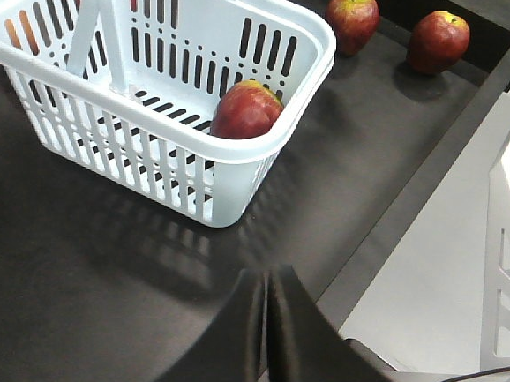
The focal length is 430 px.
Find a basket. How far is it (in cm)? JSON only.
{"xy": [214, 161], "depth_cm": 31.4}
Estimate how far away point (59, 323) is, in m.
0.355
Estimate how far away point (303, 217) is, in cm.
45.6
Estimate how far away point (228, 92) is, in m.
0.417
